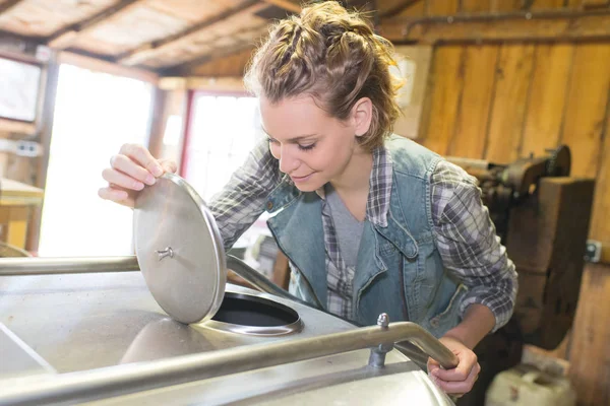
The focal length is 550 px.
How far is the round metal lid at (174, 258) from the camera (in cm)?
79.2
